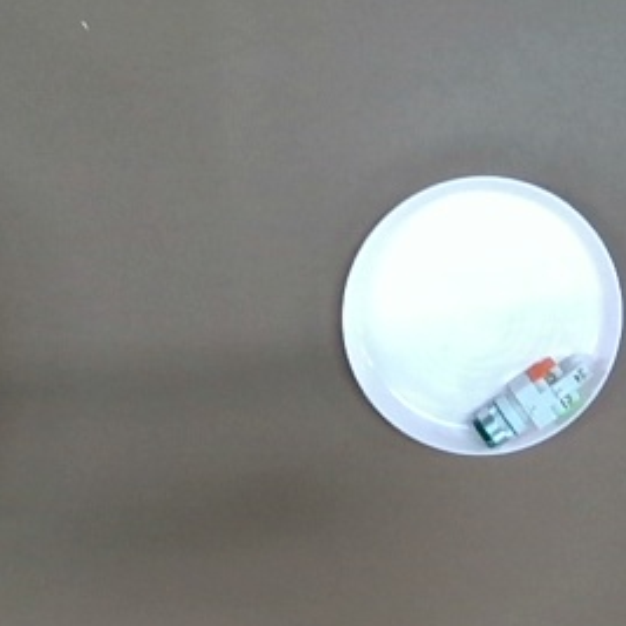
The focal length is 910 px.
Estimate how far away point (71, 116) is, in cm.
59.9
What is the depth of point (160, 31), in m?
0.588
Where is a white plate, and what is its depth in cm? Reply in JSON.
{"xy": [484, 277], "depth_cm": 60.8}
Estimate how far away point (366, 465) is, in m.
0.636
